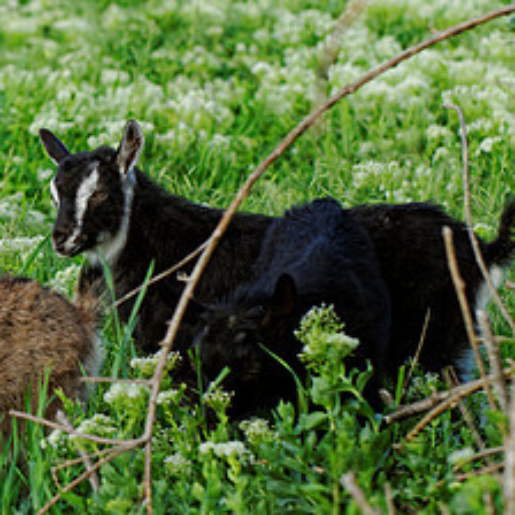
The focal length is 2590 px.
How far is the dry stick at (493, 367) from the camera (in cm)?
571.1
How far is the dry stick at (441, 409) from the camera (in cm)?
619.1
